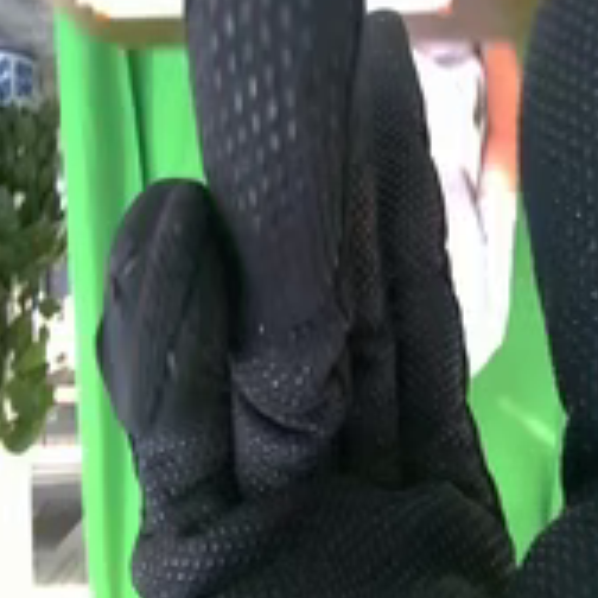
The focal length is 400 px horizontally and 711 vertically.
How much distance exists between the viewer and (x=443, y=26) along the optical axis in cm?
35.7

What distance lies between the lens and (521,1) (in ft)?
1.05

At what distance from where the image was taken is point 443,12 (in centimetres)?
33.7

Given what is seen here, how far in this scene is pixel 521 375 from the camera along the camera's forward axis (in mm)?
1125

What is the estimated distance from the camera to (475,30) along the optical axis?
1.199ft

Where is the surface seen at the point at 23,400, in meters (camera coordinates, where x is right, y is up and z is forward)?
(-1.452, -0.299, 2.201)

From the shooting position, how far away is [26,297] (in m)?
2.24

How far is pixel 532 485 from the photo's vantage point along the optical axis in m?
1.15

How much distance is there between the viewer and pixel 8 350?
216.4 centimetres

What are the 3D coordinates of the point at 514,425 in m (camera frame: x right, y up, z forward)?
(0.626, -0.206, 1.137)

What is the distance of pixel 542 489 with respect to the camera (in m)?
1.15
